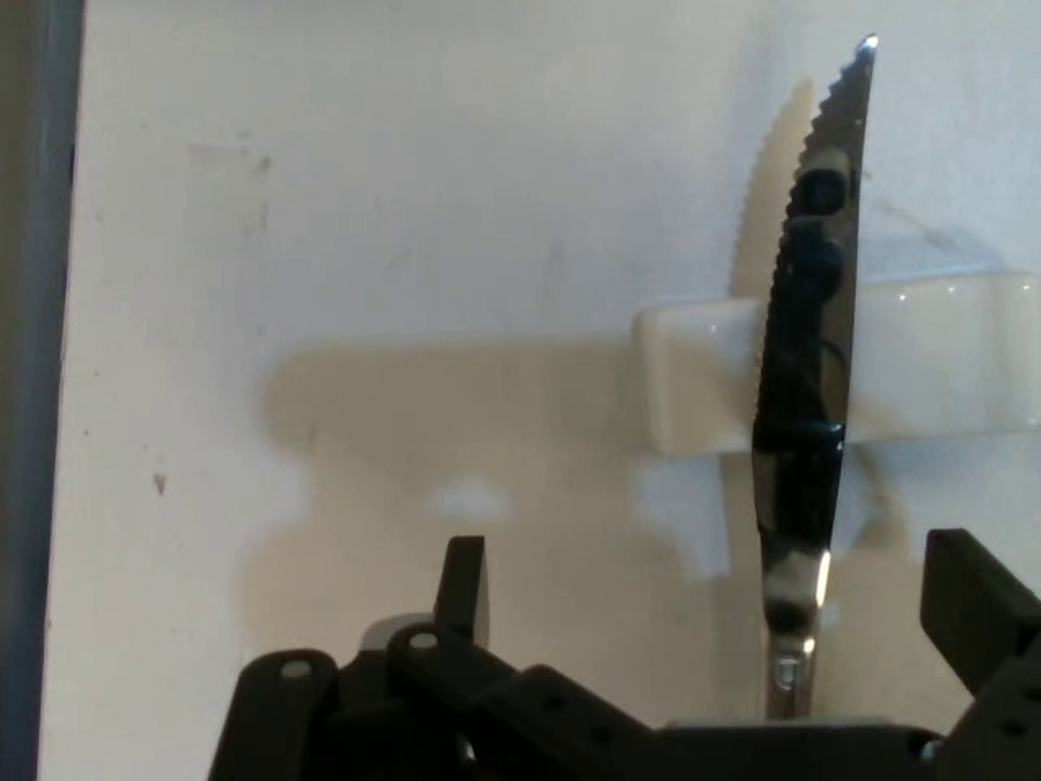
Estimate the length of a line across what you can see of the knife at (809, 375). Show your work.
Real size ≈ 1.7 cm
Edges: (761, 370), (850, 380)
Size in the image = sqrt((850 - 761)^2 + (380 - 370)^2) = 90 px
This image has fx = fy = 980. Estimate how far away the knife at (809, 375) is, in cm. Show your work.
Distance from the camera = focal length * real size / size in the image = 980 * 1.7 / 90 = 18.5 cm
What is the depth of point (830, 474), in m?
0.196
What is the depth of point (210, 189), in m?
0.229
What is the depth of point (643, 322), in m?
0.214
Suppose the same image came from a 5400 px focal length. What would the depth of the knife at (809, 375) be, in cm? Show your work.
Distance from the camera = focal length * real size / size in the image = 5400 * 1.7 / 90 = 102.0 cm
